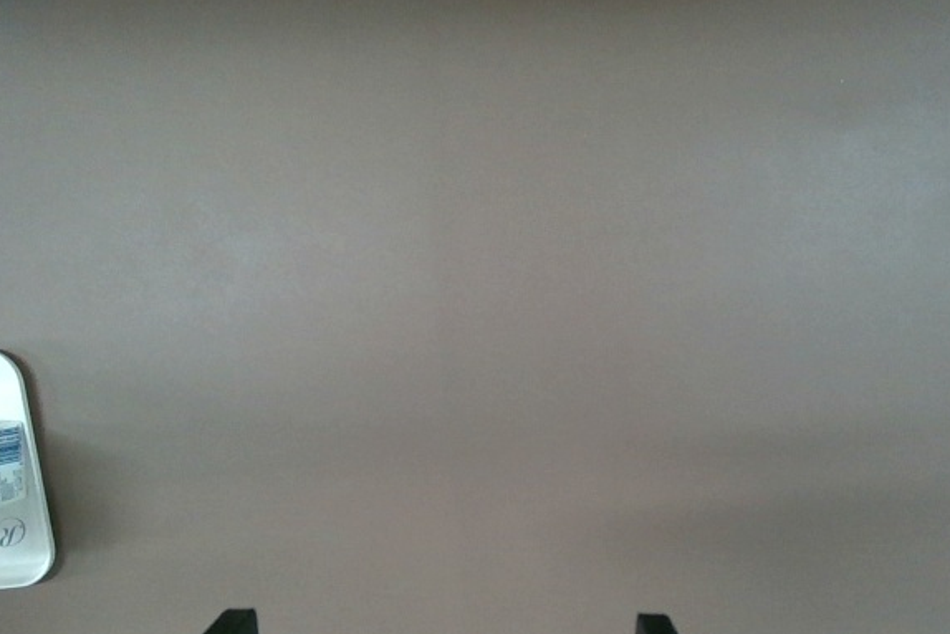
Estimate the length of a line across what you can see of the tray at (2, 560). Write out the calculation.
True size ≈ 21.5 cm
Edges: (9, 356), (9, 588)
Size in pixels = 588 - 356 = 232 px
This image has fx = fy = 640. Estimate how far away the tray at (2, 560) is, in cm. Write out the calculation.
Depth = focal length * true size / size in pixels = 640 * 21.5 / 232 = 59.3 cm
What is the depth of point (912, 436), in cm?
56.9
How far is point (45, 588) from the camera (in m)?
0.595
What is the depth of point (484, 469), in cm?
57.7
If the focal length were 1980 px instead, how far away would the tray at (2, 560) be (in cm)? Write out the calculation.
Depth = focal length * true size / size in pixels = 1980 * 21.5 / 232 = 183.5 cm
